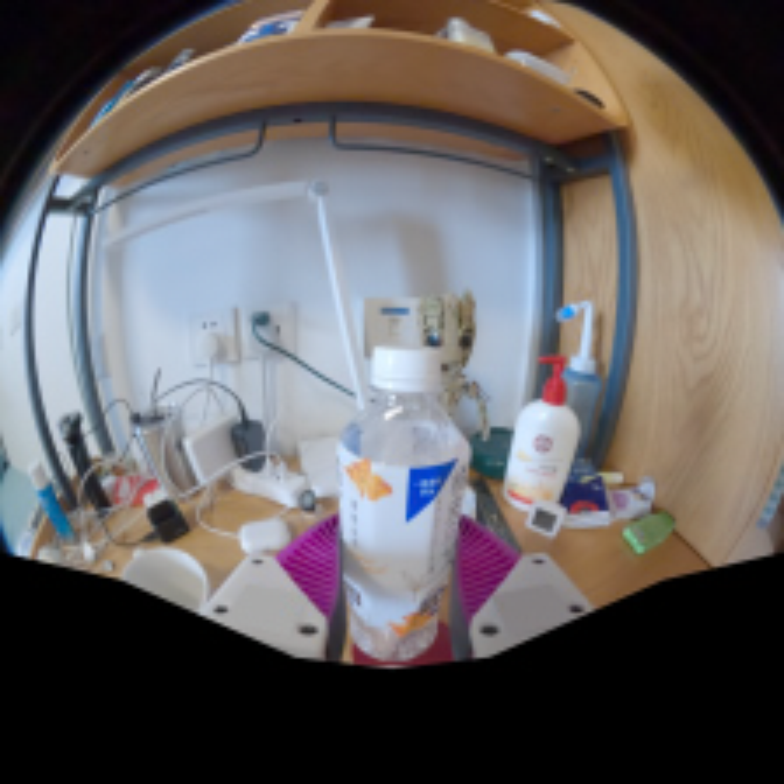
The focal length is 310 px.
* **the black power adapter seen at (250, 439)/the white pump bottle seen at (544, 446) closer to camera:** The white pump bottle.
